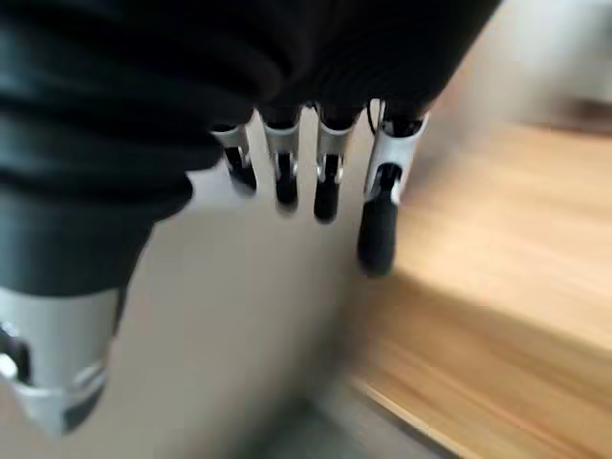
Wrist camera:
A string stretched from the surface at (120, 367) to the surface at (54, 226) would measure 51 centimetres.
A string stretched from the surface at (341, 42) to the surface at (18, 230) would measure 8 centimetres.
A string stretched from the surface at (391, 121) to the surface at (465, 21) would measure 4 centimetres.
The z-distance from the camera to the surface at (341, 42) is 7 centimetres.
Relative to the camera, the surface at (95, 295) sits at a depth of 8 centimetres.
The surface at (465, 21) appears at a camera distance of 6 centimetres.
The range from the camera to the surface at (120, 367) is 48 centimetres.
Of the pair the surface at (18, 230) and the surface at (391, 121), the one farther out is the surface at (391, 121).
